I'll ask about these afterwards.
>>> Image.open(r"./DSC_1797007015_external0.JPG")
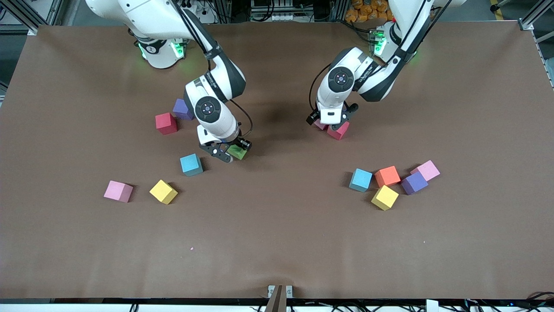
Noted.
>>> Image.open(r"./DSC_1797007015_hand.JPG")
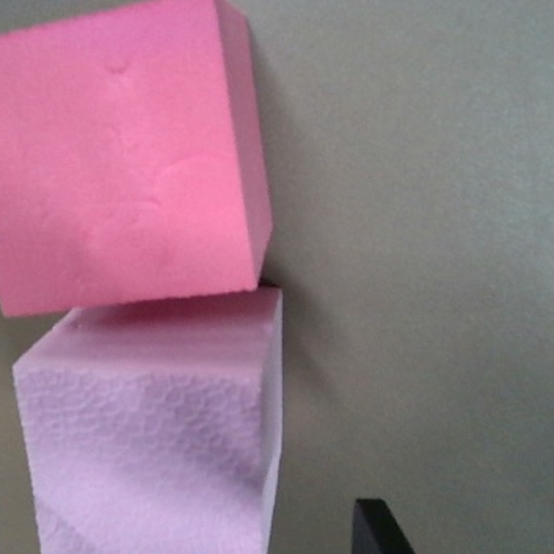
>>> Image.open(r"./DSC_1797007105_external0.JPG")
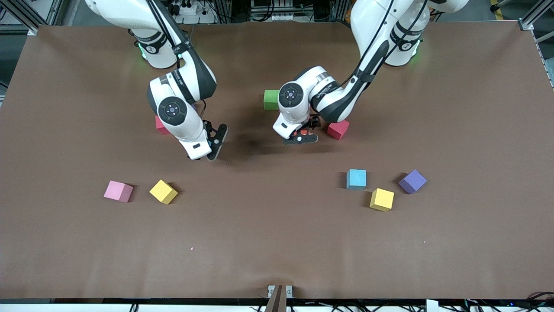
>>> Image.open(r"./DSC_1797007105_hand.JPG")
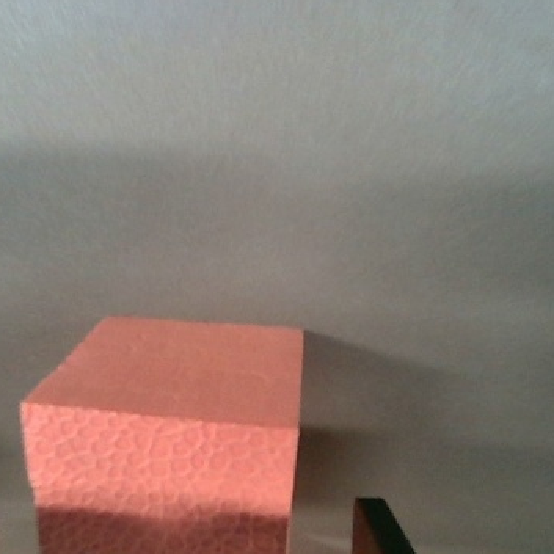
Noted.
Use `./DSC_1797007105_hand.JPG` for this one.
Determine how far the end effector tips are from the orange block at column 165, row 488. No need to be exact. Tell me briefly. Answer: roughly 4 centimetres
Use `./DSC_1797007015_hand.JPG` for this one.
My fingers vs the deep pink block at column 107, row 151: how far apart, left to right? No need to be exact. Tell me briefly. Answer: Roughly 1 centimetre left for the deep pink block at column 107, row 151.
